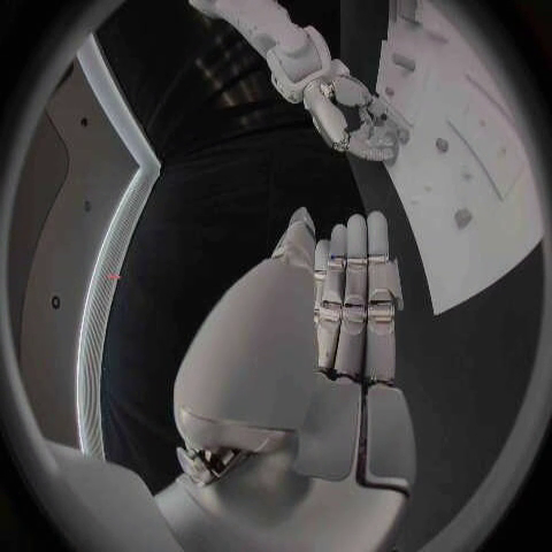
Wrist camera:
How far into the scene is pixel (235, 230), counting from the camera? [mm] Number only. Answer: 903
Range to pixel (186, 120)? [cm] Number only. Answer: 109.4
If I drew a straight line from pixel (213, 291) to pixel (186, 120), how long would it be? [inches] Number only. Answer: 56.1
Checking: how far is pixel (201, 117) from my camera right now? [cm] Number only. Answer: 111.3
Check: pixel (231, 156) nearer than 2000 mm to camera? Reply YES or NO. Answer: YES.
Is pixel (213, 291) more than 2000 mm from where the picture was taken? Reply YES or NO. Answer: NO.
